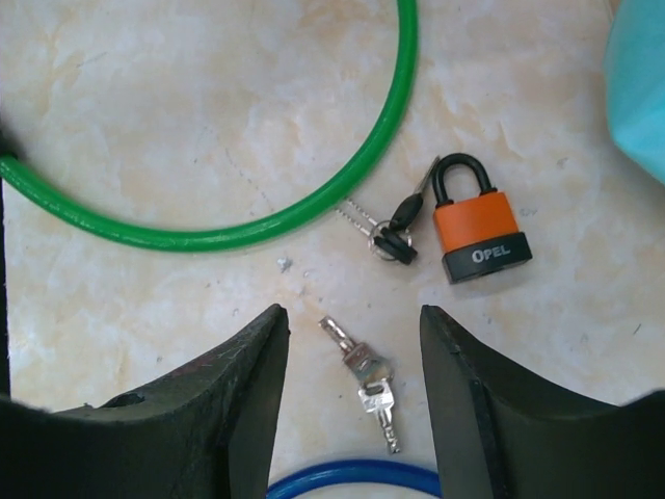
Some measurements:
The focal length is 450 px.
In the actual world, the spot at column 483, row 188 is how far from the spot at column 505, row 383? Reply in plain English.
Around 189 millimetres, point to point.
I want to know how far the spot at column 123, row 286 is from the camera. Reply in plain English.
That's 272 millimetres.
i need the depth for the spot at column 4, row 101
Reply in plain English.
It's roughly 296 millimetres from the lens.
